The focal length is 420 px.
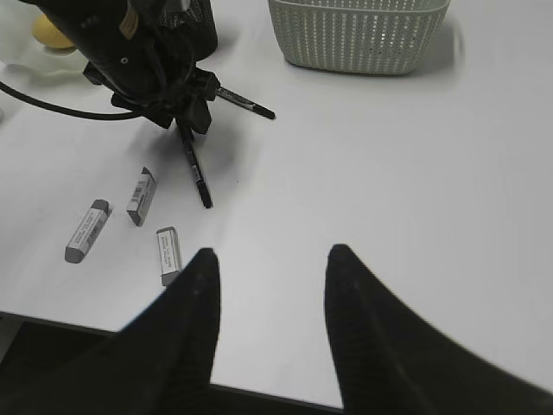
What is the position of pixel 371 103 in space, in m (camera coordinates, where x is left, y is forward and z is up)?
(-0.107, 0.484, 0.100)

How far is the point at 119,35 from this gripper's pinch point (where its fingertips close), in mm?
239

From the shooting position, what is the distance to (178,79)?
1.158 feet

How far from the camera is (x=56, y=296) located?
14.47 inches

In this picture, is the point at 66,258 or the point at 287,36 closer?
the point at 66,258

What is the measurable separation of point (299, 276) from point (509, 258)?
176mm

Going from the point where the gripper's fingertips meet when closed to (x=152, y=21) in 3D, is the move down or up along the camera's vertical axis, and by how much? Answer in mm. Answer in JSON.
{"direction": "up", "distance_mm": 151}

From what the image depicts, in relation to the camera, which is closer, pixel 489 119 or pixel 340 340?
pixel 340 340

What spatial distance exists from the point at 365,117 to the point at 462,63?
151mm

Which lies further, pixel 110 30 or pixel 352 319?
pixel 110 30

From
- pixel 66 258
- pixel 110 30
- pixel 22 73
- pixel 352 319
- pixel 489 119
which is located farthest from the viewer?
pixel 22 73

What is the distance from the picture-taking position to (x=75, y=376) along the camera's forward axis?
0.063 metres

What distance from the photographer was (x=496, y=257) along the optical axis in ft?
1.180

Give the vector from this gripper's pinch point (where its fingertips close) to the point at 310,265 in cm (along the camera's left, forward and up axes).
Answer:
(-2.9, 24.5, -3.9)

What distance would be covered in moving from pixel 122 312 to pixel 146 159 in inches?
6.63

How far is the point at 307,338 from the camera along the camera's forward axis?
1.083ft

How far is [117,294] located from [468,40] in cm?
50.2

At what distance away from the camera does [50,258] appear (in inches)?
15.34

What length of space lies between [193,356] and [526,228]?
1.218ft

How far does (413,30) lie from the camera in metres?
0.447

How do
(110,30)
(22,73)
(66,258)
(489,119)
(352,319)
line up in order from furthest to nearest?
(22,73)
(489,119)
(66,258)
(110,30)
(352,319)

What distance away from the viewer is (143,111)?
38.7cm

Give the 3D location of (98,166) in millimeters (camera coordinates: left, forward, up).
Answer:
(191, 453, 26)

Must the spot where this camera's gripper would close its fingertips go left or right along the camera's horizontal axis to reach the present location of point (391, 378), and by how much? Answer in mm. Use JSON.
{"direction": "right", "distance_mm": 18}

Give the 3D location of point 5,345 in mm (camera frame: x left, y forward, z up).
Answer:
(642, 1005, -364)

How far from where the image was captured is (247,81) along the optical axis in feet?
1.712

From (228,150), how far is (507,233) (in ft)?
0.914
